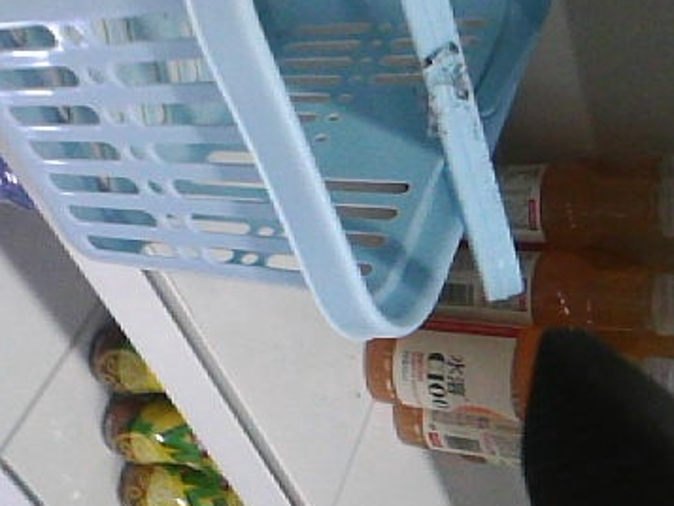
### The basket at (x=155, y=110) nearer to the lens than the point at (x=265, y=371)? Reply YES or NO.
YES

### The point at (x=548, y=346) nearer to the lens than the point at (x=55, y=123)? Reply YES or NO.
YES

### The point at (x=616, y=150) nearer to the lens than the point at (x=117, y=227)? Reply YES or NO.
NO

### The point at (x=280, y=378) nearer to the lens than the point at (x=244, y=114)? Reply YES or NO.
NO

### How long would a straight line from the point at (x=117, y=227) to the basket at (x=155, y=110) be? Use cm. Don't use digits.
Six centimetres

